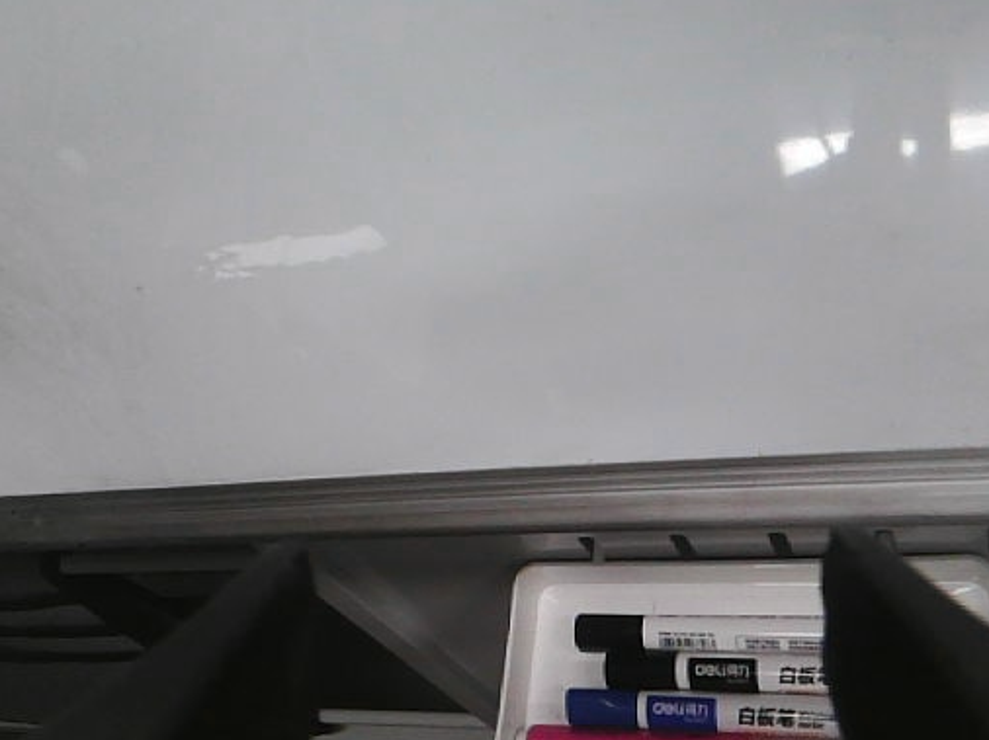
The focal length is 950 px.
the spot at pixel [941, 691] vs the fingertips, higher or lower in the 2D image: lower
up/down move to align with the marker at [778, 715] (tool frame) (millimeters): 193 down
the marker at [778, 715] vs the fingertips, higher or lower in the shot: lower
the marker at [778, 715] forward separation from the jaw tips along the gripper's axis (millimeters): 198
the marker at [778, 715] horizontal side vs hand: right
